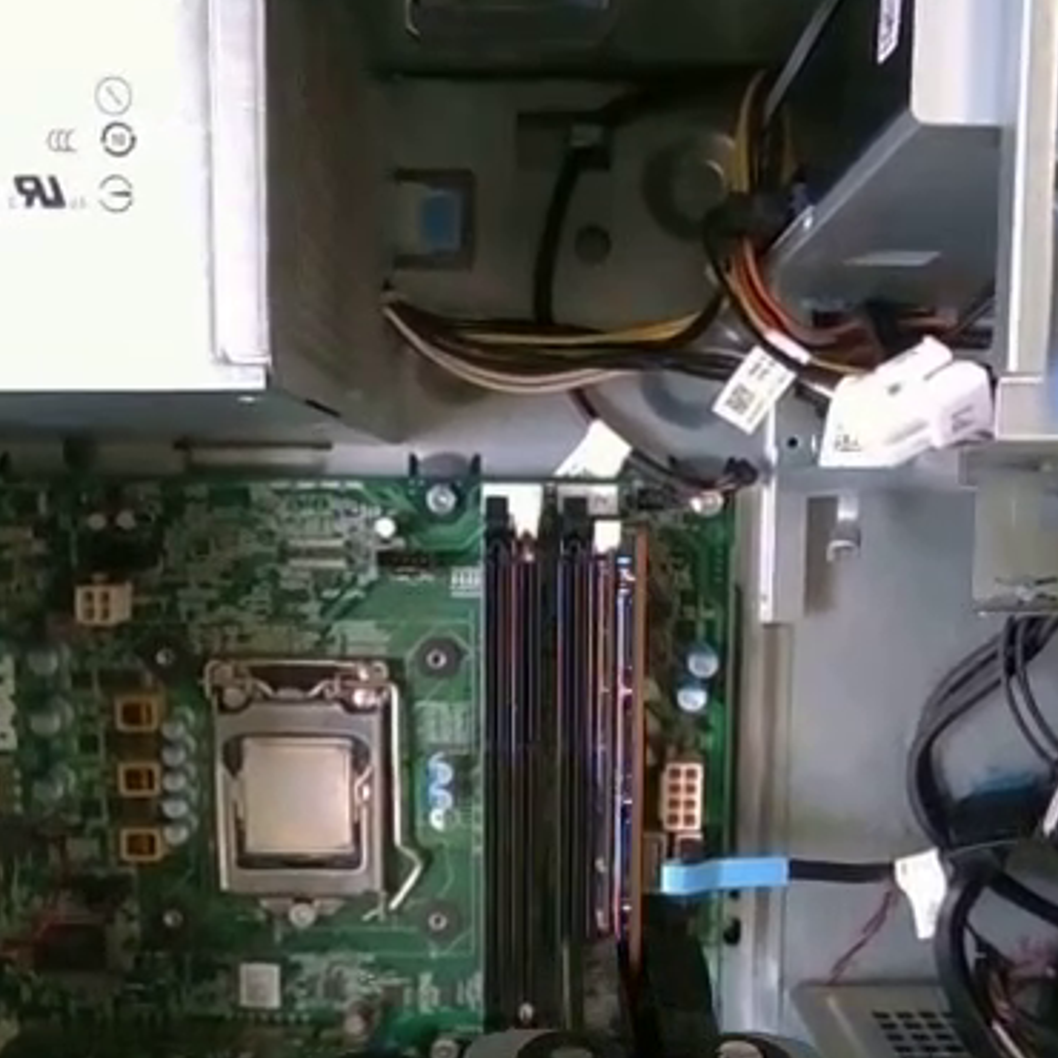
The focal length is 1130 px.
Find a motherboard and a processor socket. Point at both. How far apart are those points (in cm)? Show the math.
Motherboard: pixel (264, 776), depth ≈ 30.9 cm
Processor socket: pixel (307, 733), depth ≈ 30.9 cm
Gap in the image plane ≈ 1.7 cm
Depth gap = 30.9 − 30.9 = 0.0 cm
Straight-line distance = √(gap in the image plane² + depth gap²) = √(1.7² + 0.0²) = 1.7 cm
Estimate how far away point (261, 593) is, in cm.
30.9
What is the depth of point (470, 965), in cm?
32.2
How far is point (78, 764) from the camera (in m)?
0.314
